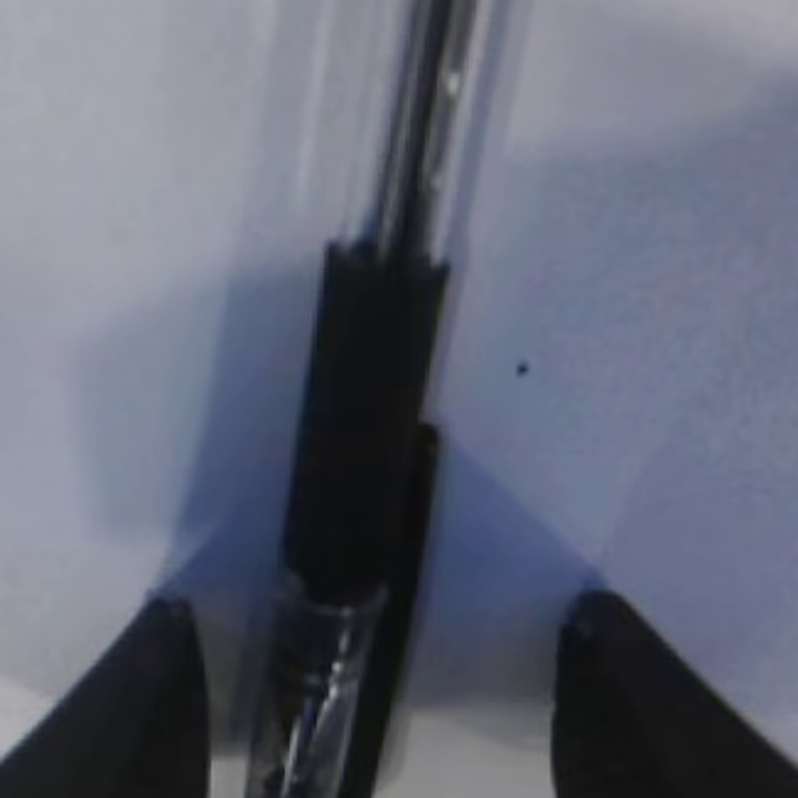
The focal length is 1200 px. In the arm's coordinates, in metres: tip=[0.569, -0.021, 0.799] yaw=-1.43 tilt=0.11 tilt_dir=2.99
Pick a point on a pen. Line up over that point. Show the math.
Pen: pixel (386, 278)
Where the gripper would land: (371, 634)
Gap right in the image ≈ 0.001 m
Gap up in the image ≈ 0.041 m
Image right, in the arm's axes = (cos(yaw), sin(yaw)) = (cos(-1.43), sin(-1.43)) = (0.140, -0.990)
Image up, in the arm's axes = (-sin(yaw), cos(yaw)) = (0.990, 0.140)
Move = gap right * image right + gap up * image up = 0.001 * (0.140, -0.990) + 0.041 * (0.990, 0.140) = (0.041, 0.005) m
Target = tip + move = (0.569, -0.021) + (0.041, 0.005) = (0.610, -0.016) m
Distance to move = sqrt(0.041^2 + 0.005^2) = 0.041 m
Lined up before moving (within 0.02 m)? 0.041 >= 0.02, so no
